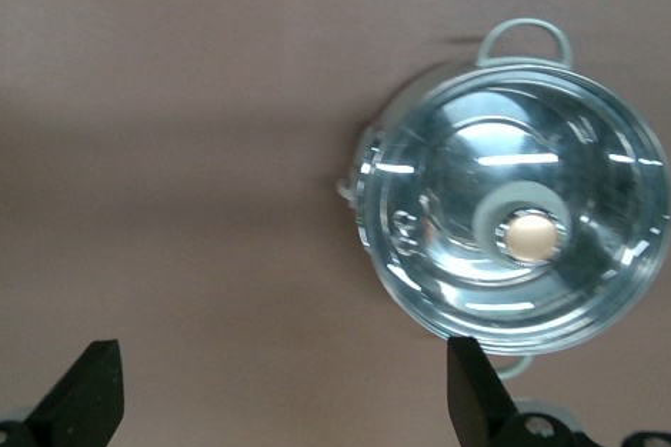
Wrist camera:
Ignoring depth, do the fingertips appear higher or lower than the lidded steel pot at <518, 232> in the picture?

Lower.

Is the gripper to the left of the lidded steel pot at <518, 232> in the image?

Yep.

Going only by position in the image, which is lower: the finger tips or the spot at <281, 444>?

The spot at <281, 444>.

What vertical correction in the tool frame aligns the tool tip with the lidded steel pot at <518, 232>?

0.029 m down.

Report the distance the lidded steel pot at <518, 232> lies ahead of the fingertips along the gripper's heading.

0.231 m.

